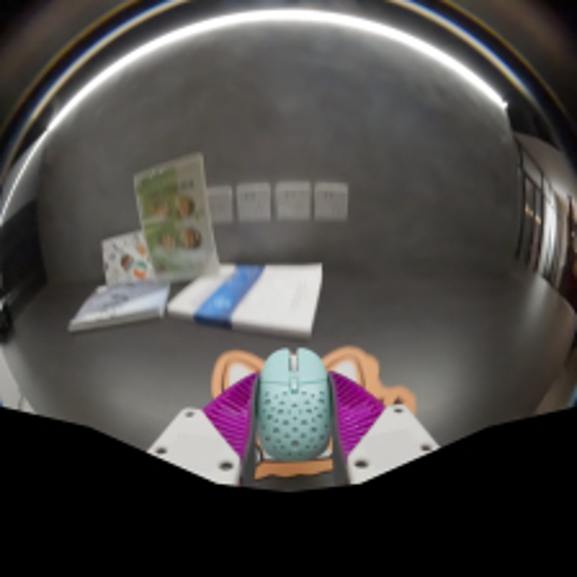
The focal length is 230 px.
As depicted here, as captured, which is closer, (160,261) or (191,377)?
(191,377)

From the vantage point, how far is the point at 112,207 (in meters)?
0.529

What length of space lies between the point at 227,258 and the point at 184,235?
0.502 feet

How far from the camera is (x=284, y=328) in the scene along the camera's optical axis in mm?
379

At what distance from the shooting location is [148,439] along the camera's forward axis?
18.7 centimetres

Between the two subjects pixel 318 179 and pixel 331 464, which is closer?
pixel 331 464

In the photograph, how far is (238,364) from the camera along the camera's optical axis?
32.0 centimetres

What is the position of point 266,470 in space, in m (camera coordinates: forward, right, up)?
(0.174, -0.023, -0.189)

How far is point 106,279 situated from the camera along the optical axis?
558 millimetres

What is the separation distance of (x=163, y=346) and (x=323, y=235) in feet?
1.588

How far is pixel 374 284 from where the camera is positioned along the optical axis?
1.822ft

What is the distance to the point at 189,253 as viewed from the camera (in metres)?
0.544

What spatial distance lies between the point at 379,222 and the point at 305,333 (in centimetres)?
41.7

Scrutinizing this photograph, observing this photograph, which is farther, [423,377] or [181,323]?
[181,323]

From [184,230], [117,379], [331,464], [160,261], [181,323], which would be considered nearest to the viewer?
[331,464]

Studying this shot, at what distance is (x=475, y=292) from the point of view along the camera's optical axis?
500 millimetres

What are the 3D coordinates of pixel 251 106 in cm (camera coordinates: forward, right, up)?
(44.1, -9.9, 47.6)

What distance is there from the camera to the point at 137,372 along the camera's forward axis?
28.8 cm

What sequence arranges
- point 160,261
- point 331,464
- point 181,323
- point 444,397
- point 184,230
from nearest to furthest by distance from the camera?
point 331,464 < point 444,397 < point 181,323 < point 184,230 < point 160,261

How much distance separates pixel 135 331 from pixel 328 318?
402 millimetres

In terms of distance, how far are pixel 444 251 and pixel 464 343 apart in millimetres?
434

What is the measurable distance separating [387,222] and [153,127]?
0.761 metres

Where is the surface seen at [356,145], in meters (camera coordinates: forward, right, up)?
(0.497, 0.182, 0.382)
